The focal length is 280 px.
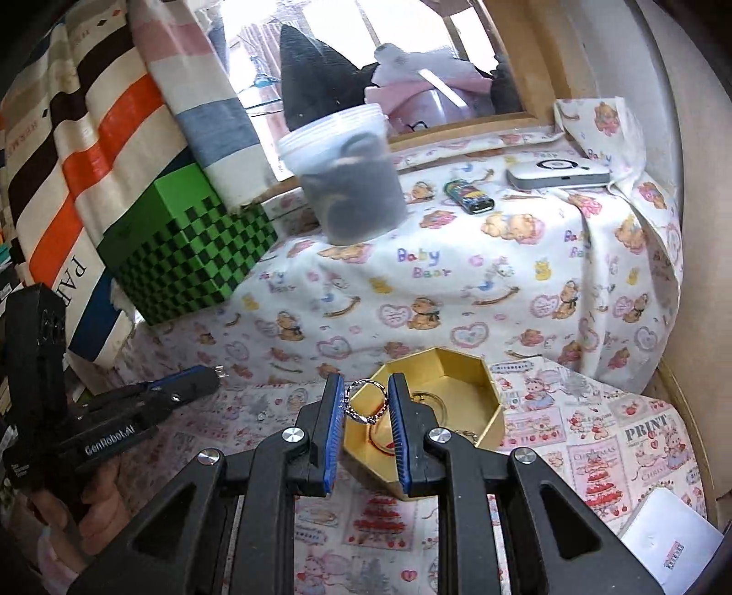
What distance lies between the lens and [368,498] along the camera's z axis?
18.6 centimetres

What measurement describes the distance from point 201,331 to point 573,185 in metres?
0.42

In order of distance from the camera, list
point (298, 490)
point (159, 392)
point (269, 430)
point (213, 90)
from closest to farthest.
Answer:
point (298, 490)
point (159, 392)
point (213, 90)
point (269, 430)

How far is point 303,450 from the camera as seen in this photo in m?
0.07

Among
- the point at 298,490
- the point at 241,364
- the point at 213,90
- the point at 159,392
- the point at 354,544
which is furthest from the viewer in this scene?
the point at 241,364

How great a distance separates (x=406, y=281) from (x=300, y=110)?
1.477 feet

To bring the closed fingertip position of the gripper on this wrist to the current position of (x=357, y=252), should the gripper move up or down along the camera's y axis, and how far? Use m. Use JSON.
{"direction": "up", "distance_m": 0.080}

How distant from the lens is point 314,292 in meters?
0.24

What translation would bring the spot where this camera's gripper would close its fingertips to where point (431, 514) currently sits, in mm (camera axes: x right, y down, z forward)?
(45, 110, 28)

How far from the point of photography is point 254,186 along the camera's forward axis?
0.24m

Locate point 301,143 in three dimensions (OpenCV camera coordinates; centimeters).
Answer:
(-4.7, -12.2, 17.7)

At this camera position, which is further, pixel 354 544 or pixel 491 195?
pixel 491 195

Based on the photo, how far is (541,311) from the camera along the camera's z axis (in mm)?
206

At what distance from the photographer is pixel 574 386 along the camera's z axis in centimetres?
20.0

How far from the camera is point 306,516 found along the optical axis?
183 mm

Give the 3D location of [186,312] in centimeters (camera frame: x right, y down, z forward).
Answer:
(-19.6, 0.4, 26.1)

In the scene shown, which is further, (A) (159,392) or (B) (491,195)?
(B) (491,195)

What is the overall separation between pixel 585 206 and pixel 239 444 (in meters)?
0.40

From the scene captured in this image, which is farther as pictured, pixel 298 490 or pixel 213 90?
pixel 213 90

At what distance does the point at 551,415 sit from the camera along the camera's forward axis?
0.19m

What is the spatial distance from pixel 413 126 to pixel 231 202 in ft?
0.82

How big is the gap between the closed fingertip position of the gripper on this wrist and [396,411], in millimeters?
36

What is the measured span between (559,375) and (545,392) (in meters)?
0.03

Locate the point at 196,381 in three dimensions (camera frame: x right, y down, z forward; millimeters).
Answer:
(-113, 48, 158)

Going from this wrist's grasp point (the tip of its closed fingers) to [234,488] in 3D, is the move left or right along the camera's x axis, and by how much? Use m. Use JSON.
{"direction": "left", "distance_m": 0.039}

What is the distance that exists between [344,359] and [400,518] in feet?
0.55

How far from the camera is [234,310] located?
10.77 inches
